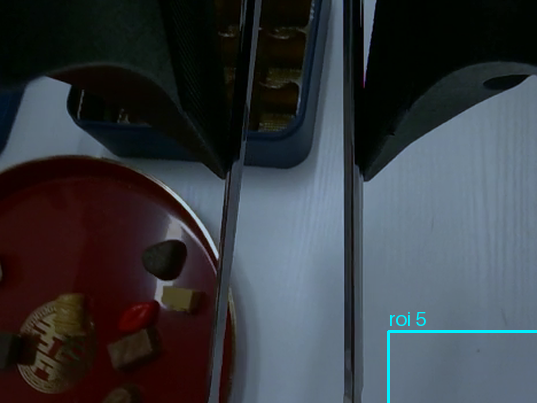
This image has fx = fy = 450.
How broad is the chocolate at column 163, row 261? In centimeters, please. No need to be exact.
about 3 cm
